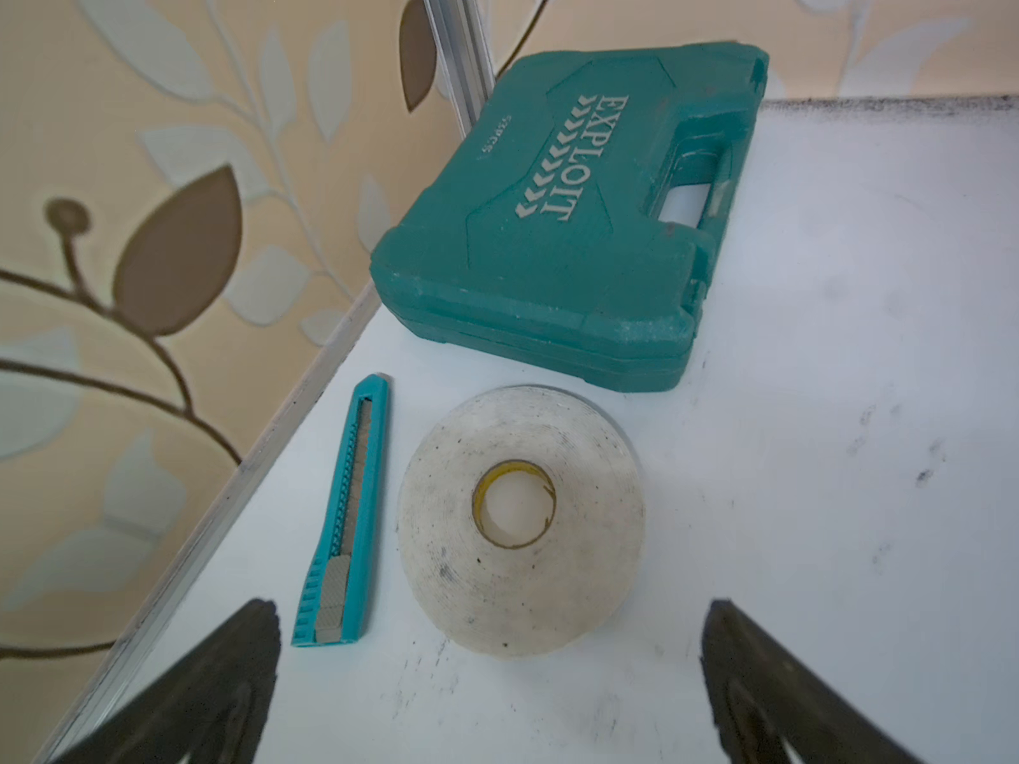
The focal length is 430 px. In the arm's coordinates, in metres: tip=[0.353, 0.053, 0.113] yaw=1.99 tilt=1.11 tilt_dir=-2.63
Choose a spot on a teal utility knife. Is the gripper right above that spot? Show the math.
Teal utility knife: at (343, 510)
Spot straight below the gripper: (539, 663)
Error right in the picture ≈ -0.099 m
Error up in the picture ≈ 0.067 m
Picture right, in the arm's axes = (cos(yaw), sin(yaw)) = (cos(1.99), sin(1.99)) = (-0.407, 0.913)
Picture up, in the arm's axes = (-sin(yaw), cos(yaw)) = (-0.913, -0.407)
Move = error right × picture right + error up × picture up = -0.099 × (-0.407, 0.913) + 0.067 × (-0.913, -0.407) = (-0.021, -0.118) m
Target = tip + move = (0.353, 0.053) + (-0.021, -0.118) = (0.332, -0.065) m
Length of the move = √((-0.021)² + (-0.118)²) = 0.120 m
Lined up (within 0.02 m)? 0.120 ≥ 0.02, so no
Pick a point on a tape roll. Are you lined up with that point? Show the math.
Tape roll: at (518, 521)
Spot straight below the gripper: (539, 663)
Error right in the picture ≈ -0.006 m
Error up in the picture ≈ 0.055 m
Picture right, in the arm's axes = (cos(yaw), sin(yaw)) = (cos(1.99), sin(1.99)) = (-0.407, 0.913)
Picture up, in the arm's axes = (-sin(yaw), cos(yaw)) = (-0.913, -0.407)
Move = error right × picture right + error up × picture up = -0.006 × (-0.407, 0.913) + 0.055 × (-0.913, -0.407) = (-0.048, -0.028) m
Target = tip + move = (0.353, 0.053) + (-0.048, -0.028) = (0.305, 0.025) m
Length of the move = √((-0.048)² + (-0.028)²) = 0.056 m
Lined up (within 0.02 m)? 0.056 ≥ 0.02, so no
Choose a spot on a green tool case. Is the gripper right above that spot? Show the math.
Green tool case: at (555, 219)
Spot straight below the gripper: (539, 663)
Error right in the picture ≈ 0.030 m
Error up in the picture ≈ 0.193 m
Picture right, in the arm's axes = (cos(yaw), sin(yaw)) = (cos(1.99), sin(1.99)) = (-0.407, 0.913)
Picture up, in the arm's axes = (-sin(yaw), cos(yaw)) = (-0.913, -0.407)
Move = error right × picture right + error up × picture up = 0.030 × (-0.407, 0.913) + 0.193 × (-0.913, -0.407) = (-0.188, -0.051) m
Target = tip + move = (0.353, 0.053) + (-0.188, -0.051) = (0.165, 0.002) m
Length of the move = √((-0.188)² + (-0.051)²) = 0.195 m
Lined up (within 0.02 m)? 0.195 ≥ 0.02, so no
